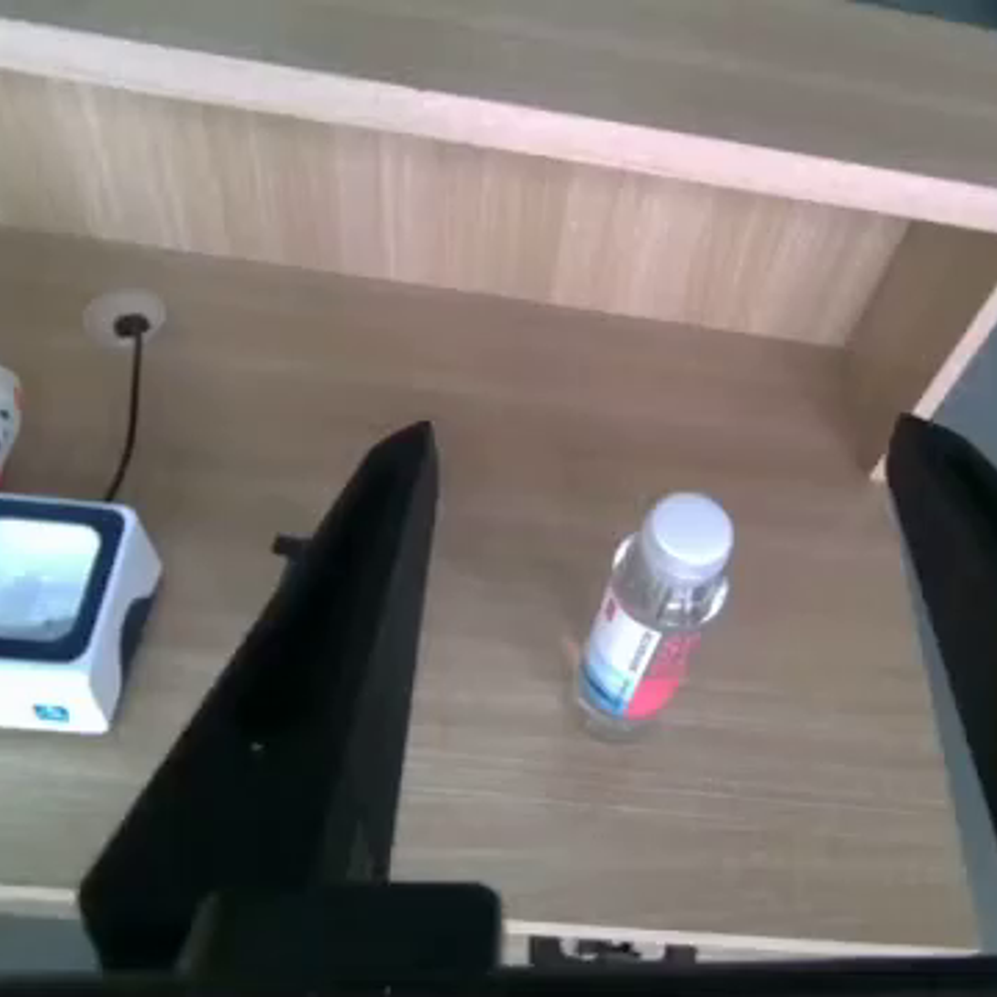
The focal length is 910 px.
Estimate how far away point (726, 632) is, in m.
0.605
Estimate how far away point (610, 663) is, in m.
0.452
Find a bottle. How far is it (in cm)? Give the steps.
Position in the image: (666, 591)
Opposite edges: (600, 598), (698, 630)
Size in pixels = √((698 - 600)² + (630 - 598)²) = 103 px
Actual size ≈ 4.8 cm
Distance = focal length · actual size / size in pixels = 910 · 4.8 / 103 = 42.4 cm
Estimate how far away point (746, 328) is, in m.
0.768
